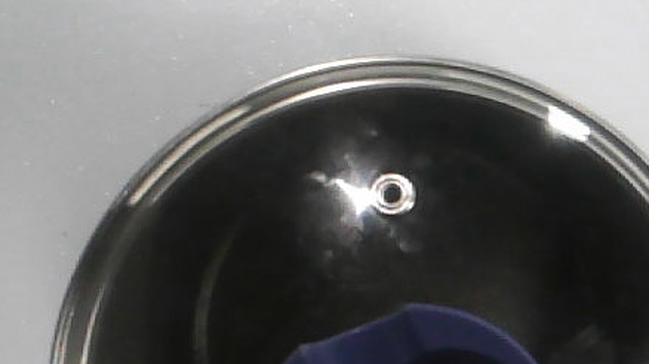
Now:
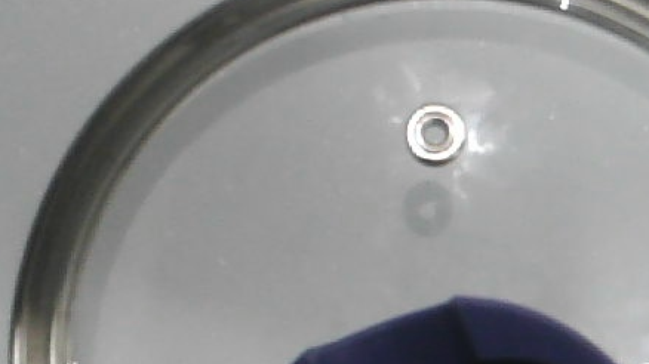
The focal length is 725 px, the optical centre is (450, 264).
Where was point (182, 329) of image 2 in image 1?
out of view
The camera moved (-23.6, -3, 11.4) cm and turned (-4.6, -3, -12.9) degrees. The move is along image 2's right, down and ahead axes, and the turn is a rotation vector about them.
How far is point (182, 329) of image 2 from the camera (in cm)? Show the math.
Match in image 1: out of view, so can't triangulate
Depth by eye ≈ 15.7 cm
